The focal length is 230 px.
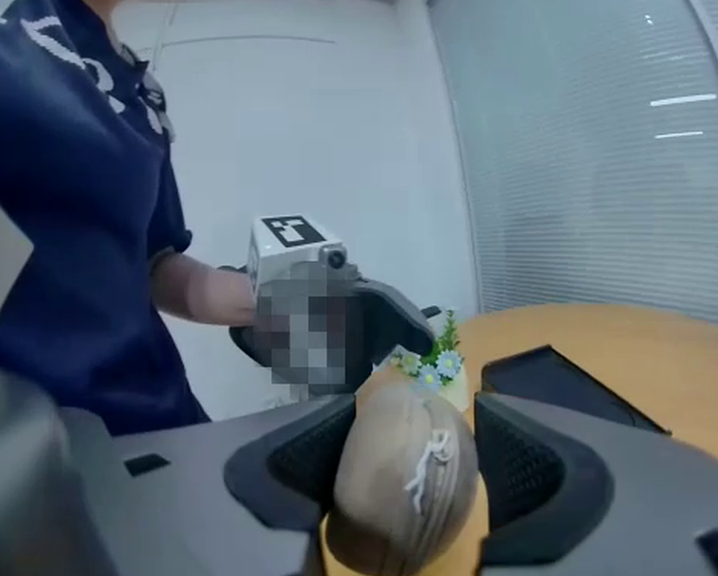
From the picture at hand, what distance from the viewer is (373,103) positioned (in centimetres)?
102.6

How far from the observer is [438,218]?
3.836 ft

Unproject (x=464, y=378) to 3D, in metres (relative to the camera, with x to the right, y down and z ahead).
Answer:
(0.159, 0.144, 0.323)

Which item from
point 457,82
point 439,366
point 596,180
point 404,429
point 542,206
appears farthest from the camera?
point 457,82

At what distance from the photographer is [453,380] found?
0.31 meters

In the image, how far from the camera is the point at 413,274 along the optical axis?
119.6cm

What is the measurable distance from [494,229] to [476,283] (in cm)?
31.9

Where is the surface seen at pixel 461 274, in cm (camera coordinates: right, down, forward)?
(55.9, -7.7, 119.3)

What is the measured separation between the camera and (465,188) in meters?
1.00

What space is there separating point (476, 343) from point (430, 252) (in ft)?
2.39

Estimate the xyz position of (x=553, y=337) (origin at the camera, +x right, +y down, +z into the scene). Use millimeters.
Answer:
(478, 129, 447)

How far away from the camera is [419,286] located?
1213mm

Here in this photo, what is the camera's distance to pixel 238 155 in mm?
915

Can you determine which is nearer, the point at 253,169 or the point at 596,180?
the point at 596,180

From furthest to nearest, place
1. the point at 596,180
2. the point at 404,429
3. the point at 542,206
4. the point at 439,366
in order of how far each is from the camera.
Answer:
the point at 542,206
the point at 596,180
the point at 439,366
the point at 404,429

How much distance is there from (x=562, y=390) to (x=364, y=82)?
1.48 m

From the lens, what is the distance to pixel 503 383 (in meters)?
0.28

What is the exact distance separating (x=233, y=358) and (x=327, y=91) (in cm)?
132.0

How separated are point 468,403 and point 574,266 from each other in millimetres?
722

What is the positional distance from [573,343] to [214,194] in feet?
4.41

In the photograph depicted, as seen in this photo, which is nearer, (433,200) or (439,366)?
(439,366)

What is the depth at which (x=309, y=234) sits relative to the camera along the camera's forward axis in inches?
9.71

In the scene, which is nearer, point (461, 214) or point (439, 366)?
point (439, 366)
